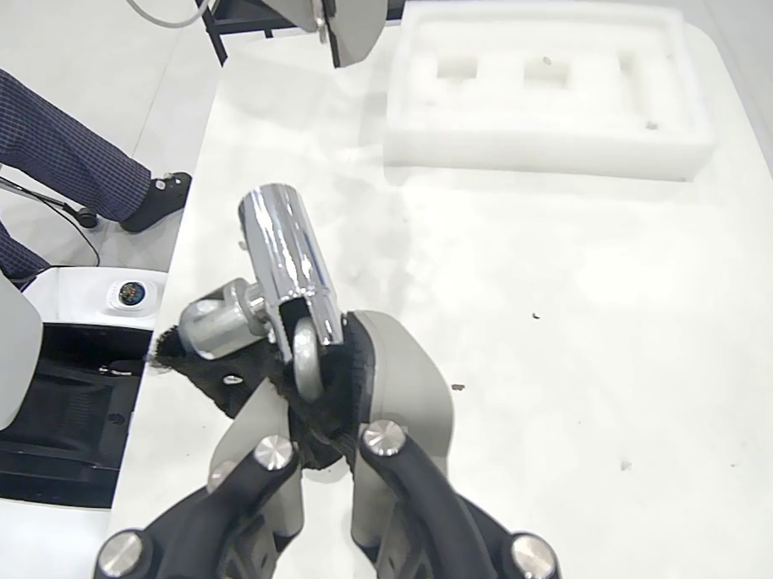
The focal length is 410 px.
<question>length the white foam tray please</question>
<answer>310 mm</answer>
